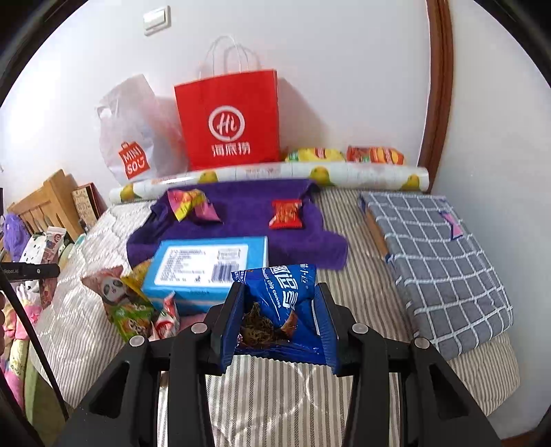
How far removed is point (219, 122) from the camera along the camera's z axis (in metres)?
0.416

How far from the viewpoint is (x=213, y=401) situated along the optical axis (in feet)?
0.548

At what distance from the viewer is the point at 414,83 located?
1.321 ft

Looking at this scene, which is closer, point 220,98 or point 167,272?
point 167,272

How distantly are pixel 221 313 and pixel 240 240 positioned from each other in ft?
0.610

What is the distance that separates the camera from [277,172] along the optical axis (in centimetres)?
44.5

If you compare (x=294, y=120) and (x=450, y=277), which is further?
(x=294, y=120)

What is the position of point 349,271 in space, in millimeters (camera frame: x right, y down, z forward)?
(104, 55, 300)

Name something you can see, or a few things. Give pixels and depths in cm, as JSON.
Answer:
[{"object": "fruit-print roll", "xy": [276, 174], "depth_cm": 44.6}, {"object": "small red packet", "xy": [287, 214], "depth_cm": 37.2}, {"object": "blue chocolate chip cookie bag", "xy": [284, 303], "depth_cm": 10.8}, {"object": "bed", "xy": [348, 289], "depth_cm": 27.5}, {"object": "red paper bag", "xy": [229, 120], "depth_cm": 41.3}, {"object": "folded grey checked cloth", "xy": [437, 254], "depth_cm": 27.7}]

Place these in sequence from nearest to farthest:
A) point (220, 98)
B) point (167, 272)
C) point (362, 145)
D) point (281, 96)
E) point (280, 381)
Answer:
point (280, 381) → point (167, 272) → point (220, 98) → point (281, 96) → point (362, 145)

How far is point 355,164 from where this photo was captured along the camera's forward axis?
1.464 feet

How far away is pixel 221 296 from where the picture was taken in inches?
8.59

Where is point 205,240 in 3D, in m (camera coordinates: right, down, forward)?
(-0.099, 0.008, 0.272)

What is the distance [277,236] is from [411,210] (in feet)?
0.877

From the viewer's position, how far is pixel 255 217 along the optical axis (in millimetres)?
396

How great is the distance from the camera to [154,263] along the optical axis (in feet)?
0.799

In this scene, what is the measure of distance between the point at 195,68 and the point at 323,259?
572 mm

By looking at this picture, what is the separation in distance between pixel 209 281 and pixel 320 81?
1.761 feet
